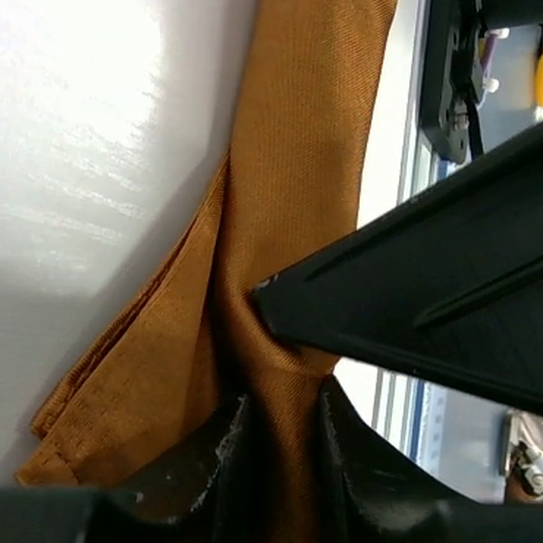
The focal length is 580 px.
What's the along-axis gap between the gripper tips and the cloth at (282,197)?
2.5 cm

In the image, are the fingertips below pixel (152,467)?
no

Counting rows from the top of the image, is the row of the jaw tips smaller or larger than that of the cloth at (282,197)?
larger

